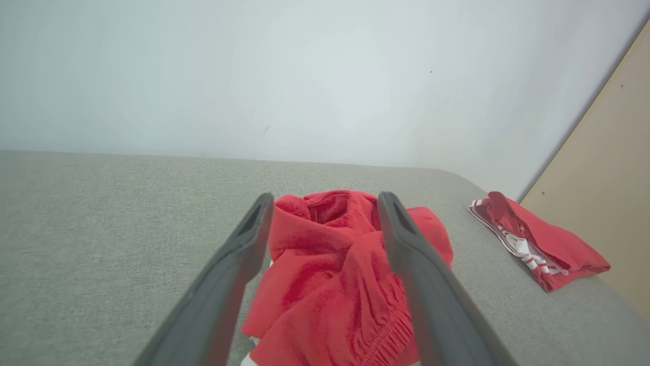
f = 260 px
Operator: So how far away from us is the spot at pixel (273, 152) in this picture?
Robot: 609 mm
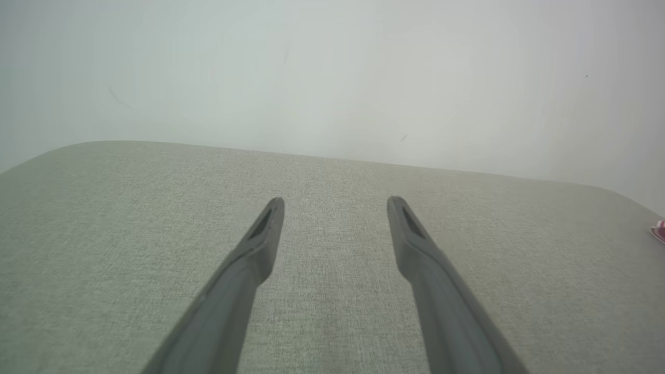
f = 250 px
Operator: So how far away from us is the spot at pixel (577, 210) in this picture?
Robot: 352 mm
